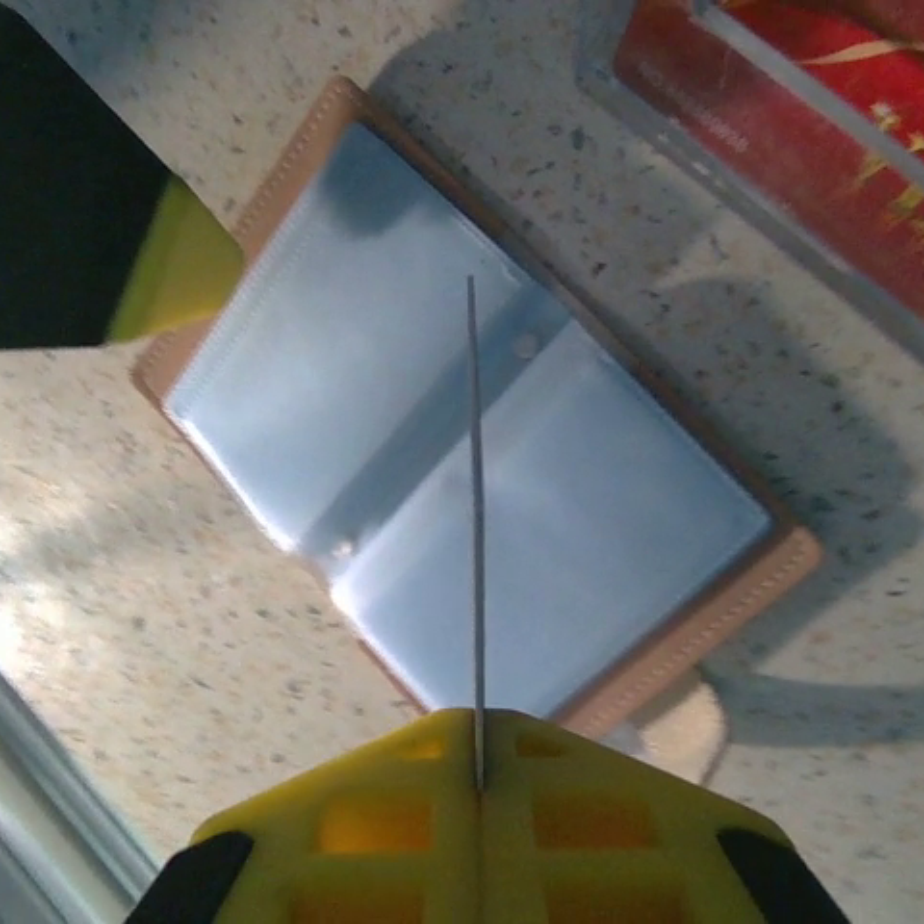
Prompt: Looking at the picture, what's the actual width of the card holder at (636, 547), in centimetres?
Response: 9.5 centimetres

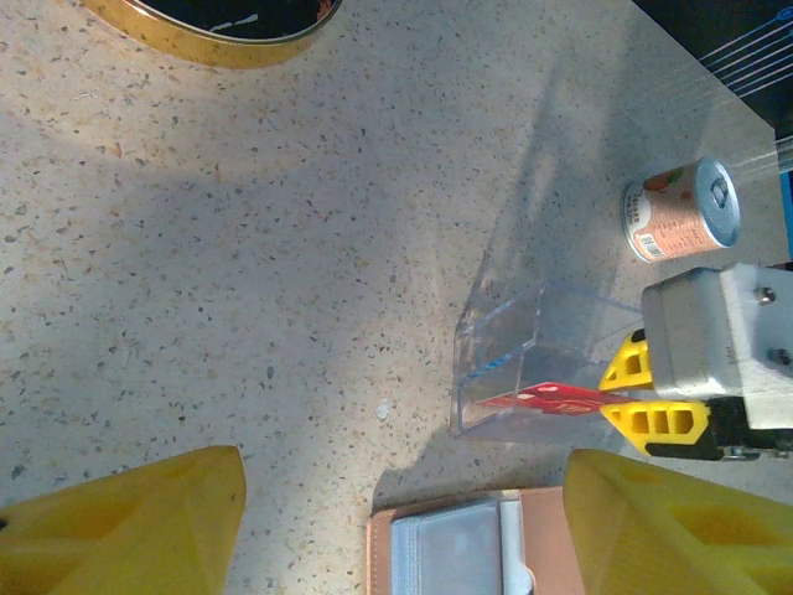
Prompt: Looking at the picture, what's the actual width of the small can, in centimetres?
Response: 9.5 centimetres

